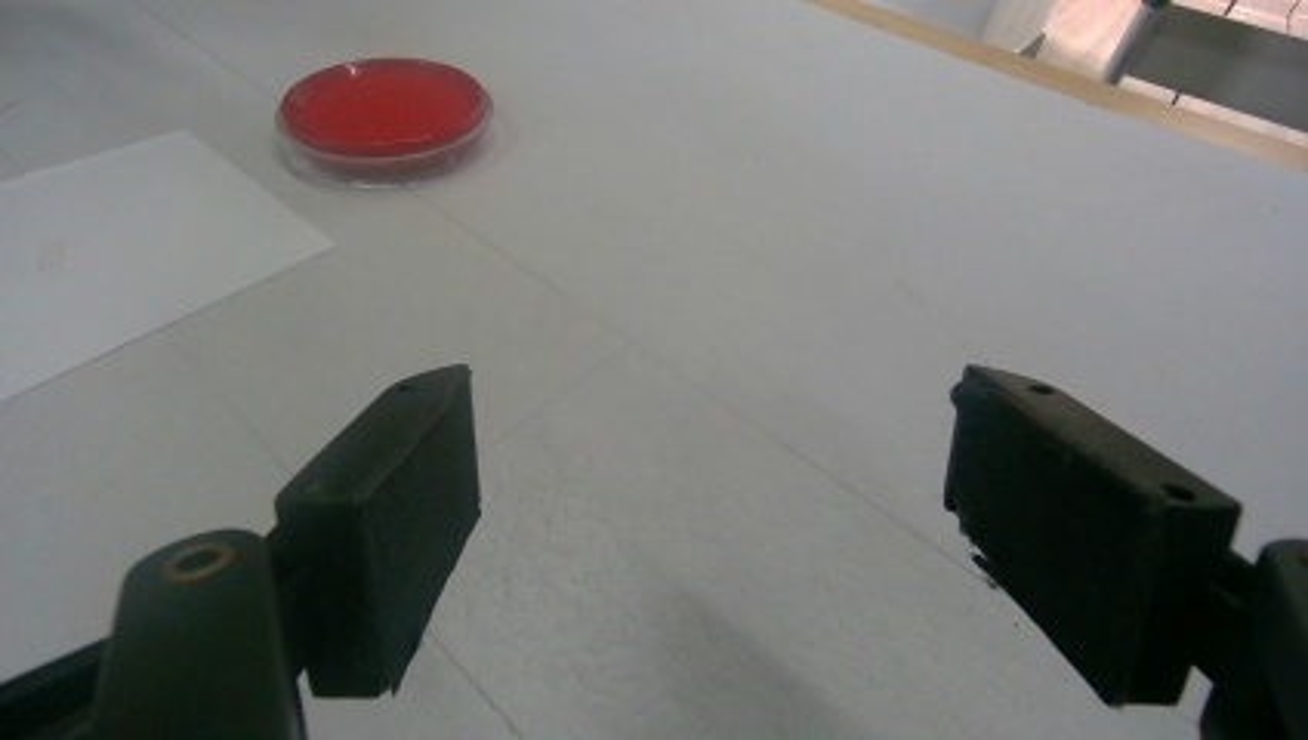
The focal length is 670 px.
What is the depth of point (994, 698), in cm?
13.5
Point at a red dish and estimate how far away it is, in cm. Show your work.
Location: (384, 118)
Endpoints: (279, 118), (485, 118)
Apparent size = 485 − 279 = 206 px
Actual size ≈ 7.4 cm
Distance = focal length × actual size ÷ apparent size = 670 × 7.4 ÷ 206 = 24.1 cm
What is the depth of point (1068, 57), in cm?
202.4
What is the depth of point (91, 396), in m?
0.17
